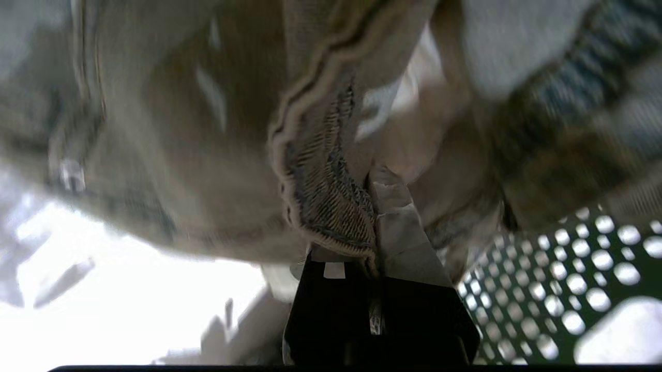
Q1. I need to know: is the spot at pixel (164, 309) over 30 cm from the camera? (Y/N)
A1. Y

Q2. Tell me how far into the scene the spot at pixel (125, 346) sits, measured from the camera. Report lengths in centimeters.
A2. approximately 63.1 cm

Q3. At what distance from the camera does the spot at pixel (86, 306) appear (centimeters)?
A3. approximately 60.4 cm

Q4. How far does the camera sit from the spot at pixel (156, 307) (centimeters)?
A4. approximately 61.2 cm

